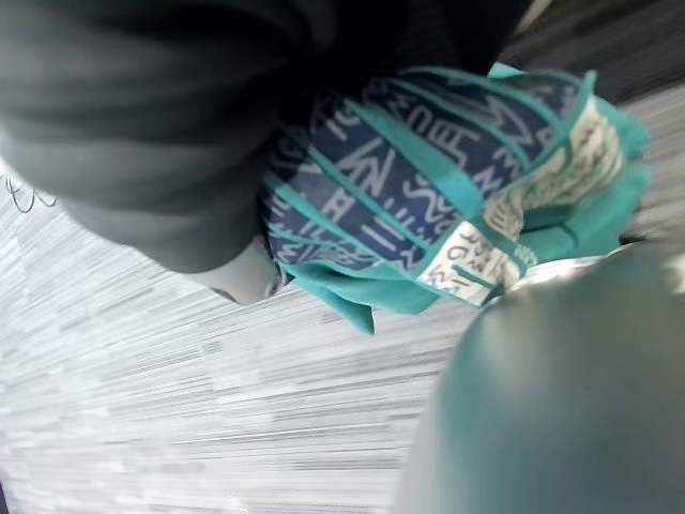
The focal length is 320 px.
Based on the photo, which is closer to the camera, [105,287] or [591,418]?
[591,418]

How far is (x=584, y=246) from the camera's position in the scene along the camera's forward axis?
0.100m

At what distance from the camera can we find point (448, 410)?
86 mm

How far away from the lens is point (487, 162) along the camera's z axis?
0.206 feet

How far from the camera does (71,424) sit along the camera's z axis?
4.189ft

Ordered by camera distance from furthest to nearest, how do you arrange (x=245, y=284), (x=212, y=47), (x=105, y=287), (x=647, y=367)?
1. (x=105, y=287)
2. (x=245, y=284)
3. (x=647, y=367)
4. (x=212, y=47)

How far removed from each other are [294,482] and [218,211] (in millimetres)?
885

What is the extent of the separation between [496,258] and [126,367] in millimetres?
1232

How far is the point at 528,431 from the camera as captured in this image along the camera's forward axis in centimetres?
6.9

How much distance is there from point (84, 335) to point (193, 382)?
557 mm

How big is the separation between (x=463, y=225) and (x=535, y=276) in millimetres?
65

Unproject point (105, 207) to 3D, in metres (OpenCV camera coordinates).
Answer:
(-0.043, -0.012, 0.061)

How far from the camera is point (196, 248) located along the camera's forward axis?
7.6cm

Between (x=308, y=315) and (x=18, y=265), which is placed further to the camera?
(x=18, y=265)

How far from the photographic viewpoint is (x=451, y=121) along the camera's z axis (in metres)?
0.064

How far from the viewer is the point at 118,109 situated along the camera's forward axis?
0.154 feet

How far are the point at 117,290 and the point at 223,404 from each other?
20.14 inches

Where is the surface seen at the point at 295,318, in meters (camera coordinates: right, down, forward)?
(-0.085, 0.110, 0.726)

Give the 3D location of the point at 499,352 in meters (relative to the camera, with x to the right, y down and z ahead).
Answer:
(0.045, 0.023, 0.087)

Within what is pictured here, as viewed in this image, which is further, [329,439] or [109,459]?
[109,459]

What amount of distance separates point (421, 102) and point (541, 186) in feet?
0.112

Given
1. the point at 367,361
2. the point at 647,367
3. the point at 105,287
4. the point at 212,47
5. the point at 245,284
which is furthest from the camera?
the point at 105,287

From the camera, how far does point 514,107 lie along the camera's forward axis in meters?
0.062
